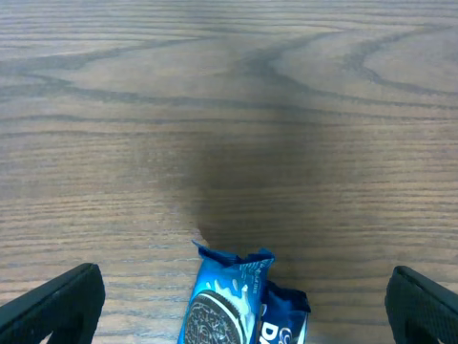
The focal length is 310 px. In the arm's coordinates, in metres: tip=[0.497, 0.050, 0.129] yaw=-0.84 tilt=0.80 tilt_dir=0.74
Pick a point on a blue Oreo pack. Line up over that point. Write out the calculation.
Blue Oreo pack: at (222, 313)
Going straight down, the gripper lands at: (241, 282)
Offset right in the picture ≈ -0.010 m
Offset up in the picture ≈ -0.017 m
Picture right, in the arm's axes = (cos(yaw), sin(yaw)) = (cos(-0.84), sin(-0.84)) = (0.667, -0.745)
Picture up, in the arm's axes = (-sin(yaw), cos(yaw)) = (0.745, 0.667)
Move = offset right × picture right + offset up × picture up = -0.010 × (0.667, -0.745) + (-0.017) × (0.745, 0.667) = (-0.019, -0.004) m
Target = tip + move = (0.497, 0.050) + (-0.019, -0.004) = (0.478, 0.046) m
Distance to move = √((-0.019)² + (-0.004)²) = 0.019 m
Lined up already (within 0.02 m)? 0.019 < 0.02, so yes
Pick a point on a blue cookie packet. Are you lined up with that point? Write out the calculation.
Blue cookie packet: at (285, 311)
Going straight down, the gripper lands at: (241, 282)
Offset right in the picture ≈ 0.029 m
Offset up in the picture ≈ -0.016 m
Picture right, in the arm's axes = (cos(yaw), sin(yaw)) = (cos(-0.84), sin(-0.84)) = (0.667, -0.745)
Picture up, in the arm's axes = (-sin(yaw), cos(yaw)) = (0.745, 0.667)
Move = offset right × picture right + offset up × picture up = 0.029 × (0.667, -0.745) + (-0.016) × (0.745, 0.667) = (0.007, -0.032) m
Target = tip + move = (0.497, 0.050) + (0.007, -0.032) = (0.504, 0.018) m
Distance to move = √(0.007² + (-0.032)²) = 0.033 m
Lined up (within 0.02 m)? 0.033 ≥ 0.02, so no
